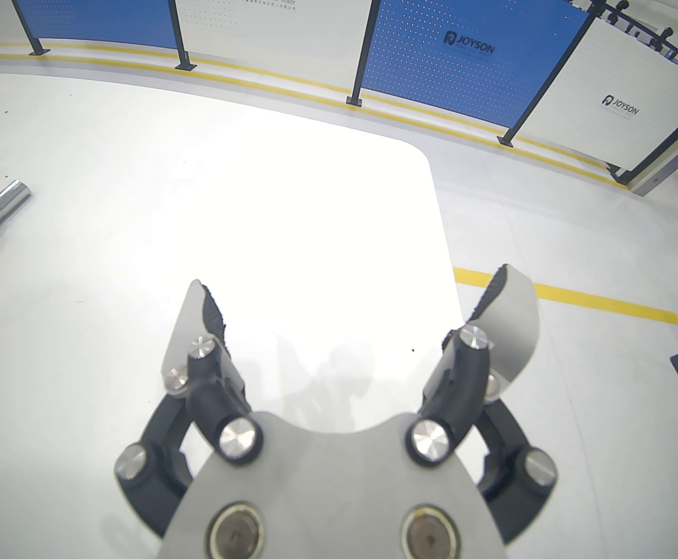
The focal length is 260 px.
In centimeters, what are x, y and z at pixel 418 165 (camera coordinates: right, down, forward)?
(11.9, -15.1, 37.0)

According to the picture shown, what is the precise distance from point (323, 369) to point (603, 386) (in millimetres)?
1533

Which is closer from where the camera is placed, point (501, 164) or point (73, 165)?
point (73, 165)

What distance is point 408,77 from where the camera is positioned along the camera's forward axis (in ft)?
6.274

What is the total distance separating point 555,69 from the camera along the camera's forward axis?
1.626m

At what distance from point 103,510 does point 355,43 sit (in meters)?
2.523

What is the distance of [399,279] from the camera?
0.829 ft

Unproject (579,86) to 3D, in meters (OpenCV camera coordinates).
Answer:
(1.743, -1.312, 1.665)

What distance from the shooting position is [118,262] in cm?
21.7

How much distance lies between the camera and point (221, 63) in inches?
84.23

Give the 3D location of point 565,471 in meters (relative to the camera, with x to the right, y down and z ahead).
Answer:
(0.818, 0.733, 0.824)

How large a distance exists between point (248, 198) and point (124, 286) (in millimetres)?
147

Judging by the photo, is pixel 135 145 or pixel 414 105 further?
pixel 414 105

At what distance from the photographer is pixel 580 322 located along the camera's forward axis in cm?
123.2

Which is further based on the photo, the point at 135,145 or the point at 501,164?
the point at 501,164

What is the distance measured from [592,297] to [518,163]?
1270 millimetres

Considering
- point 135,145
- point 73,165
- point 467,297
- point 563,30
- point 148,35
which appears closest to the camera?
point 73,165

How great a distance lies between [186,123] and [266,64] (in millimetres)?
2296

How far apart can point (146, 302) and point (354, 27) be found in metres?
2.369

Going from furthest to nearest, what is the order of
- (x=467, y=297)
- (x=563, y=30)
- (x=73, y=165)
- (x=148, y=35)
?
(x=148, y=35)
(x=563, y=30)
(x=467, y=297)
(x=73, y=165)

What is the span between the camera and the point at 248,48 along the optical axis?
1.950 metres

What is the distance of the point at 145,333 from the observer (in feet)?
0.616

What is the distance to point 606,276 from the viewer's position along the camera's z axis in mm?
1467
